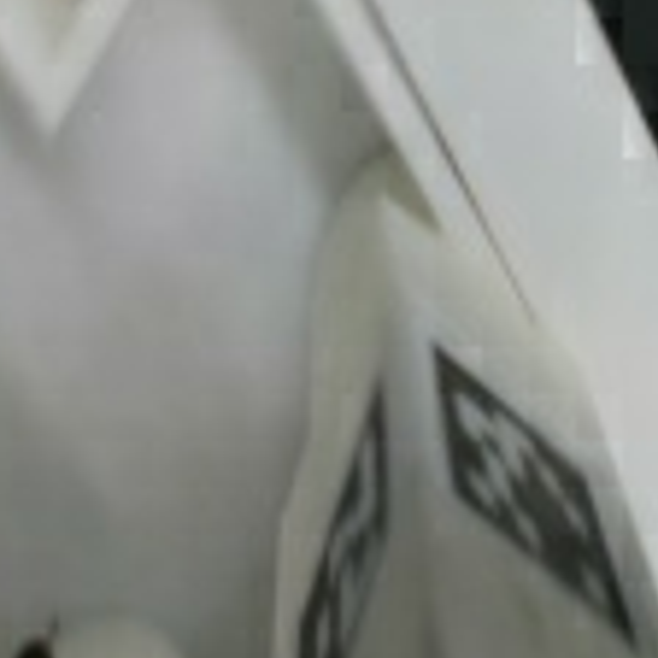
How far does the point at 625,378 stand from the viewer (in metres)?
0.127

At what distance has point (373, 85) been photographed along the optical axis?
4.65 inches

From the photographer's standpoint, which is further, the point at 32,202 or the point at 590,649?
the point at 32,202

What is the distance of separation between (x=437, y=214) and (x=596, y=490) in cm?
3.1

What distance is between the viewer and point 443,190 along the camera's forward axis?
121 mm

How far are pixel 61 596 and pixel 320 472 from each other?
0.065 m

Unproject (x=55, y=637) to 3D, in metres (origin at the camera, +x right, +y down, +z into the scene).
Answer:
(-0.046, 0.029, 0.163)

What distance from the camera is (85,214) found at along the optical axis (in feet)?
0.484

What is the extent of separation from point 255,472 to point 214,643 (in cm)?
2.0

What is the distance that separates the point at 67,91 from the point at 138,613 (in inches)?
2.45

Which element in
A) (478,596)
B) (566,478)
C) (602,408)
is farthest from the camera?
(602,408)

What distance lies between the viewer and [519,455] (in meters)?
0.097

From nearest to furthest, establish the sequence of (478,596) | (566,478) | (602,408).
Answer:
(478,596) → (566,478) → (602,408)

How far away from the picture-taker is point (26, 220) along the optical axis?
0.147 m

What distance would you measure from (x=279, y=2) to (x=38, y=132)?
38 mm

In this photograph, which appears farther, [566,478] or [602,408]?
[602,408]

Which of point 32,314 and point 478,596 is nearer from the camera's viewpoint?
point 478,596

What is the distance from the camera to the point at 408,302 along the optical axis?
0.105m

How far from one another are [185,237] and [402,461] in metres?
0.071

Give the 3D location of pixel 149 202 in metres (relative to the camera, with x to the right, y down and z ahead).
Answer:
(-0.028, -0.011, 0.147)

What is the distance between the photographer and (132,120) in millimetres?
145

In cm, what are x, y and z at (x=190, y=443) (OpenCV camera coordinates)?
(-2.3, 1.1, 15.6)

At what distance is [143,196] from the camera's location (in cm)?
14.7
